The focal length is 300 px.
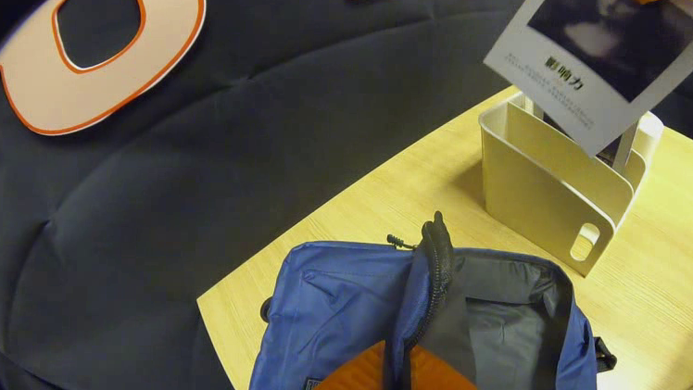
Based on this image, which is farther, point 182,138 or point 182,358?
point 182,358

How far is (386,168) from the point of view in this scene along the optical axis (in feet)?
1.916

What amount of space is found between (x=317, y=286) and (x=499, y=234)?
29.0 cm

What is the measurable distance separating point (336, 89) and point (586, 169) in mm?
396

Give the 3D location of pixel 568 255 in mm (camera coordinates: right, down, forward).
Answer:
(304, 88, 316)

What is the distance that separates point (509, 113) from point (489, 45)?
0.323m

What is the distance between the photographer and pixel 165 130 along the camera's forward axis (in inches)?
12.28

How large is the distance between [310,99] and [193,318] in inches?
19.17

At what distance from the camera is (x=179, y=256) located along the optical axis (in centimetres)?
41.8

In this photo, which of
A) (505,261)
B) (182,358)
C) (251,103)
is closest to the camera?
(505,261)

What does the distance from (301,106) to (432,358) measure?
39.3cm

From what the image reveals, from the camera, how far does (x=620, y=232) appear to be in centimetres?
32.6

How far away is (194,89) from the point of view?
30.5 centimetres

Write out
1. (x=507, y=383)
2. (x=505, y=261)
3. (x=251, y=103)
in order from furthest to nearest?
(x=251, y=103) > (x=505, y=261) > (x=507, y=383)

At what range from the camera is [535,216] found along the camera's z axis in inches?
13.53

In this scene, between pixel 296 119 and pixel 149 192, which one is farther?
pixel 296 119

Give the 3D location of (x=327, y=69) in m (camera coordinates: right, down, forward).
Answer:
(-0.033, -0.207, 0.394)

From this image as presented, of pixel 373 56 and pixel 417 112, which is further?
pixel 417 112

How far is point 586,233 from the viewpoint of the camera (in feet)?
1.138

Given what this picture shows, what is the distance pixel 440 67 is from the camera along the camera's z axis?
0.517 meters

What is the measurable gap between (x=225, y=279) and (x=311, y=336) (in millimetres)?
281

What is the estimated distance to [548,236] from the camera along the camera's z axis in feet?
1.108

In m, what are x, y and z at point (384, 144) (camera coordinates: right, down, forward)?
(0.072, -0.113, 0.563)
